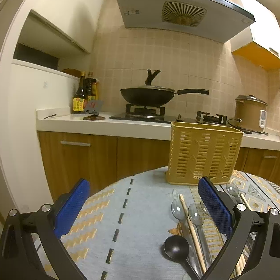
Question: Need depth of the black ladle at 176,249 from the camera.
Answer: 13.9 cm

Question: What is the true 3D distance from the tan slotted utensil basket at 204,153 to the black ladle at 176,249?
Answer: 21.7 cm

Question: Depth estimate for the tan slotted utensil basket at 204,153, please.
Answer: 28.9 cm

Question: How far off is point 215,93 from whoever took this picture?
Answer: 97.9 cm

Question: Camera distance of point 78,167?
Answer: 55.0 cm

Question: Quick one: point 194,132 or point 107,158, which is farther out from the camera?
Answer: point 107,158

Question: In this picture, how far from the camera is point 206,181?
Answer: 9.5 cm

